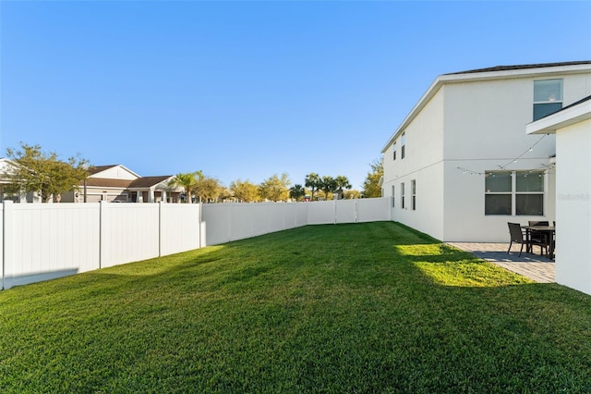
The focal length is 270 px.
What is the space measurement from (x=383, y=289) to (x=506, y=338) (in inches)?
73.6

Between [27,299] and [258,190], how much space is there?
40.9m

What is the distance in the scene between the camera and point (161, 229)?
8172mm

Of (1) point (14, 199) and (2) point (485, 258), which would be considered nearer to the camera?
(2) point (485, 258)

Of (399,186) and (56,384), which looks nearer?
(56,384)

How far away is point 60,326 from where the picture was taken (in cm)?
349

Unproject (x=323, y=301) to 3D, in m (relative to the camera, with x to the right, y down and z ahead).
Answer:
(0.45, 1.65, 4.30)

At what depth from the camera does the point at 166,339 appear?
122 inches

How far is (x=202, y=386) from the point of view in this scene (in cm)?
234

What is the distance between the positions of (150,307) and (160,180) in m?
34.7

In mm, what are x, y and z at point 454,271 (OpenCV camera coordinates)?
(3485, 1627, 5926)

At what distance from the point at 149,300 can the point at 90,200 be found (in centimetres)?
3256

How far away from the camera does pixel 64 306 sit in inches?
164

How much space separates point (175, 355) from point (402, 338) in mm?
2461

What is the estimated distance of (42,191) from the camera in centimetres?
2248

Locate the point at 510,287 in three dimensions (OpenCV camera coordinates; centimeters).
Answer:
(385, 161, 485)

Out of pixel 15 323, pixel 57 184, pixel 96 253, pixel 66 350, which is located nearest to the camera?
pixel 66 350

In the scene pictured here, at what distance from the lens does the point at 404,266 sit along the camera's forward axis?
20.7 feet

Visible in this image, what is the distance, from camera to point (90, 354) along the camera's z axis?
283cm

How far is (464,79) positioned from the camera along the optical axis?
31.3 ft

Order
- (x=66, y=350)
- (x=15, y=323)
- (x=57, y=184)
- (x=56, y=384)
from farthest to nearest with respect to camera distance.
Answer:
(x=57, y=184) > (x=15, y=323) > (x=66, y=350) > (x=56, y=384)

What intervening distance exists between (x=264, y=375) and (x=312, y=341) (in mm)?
746

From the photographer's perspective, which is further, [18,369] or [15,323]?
[15,323]
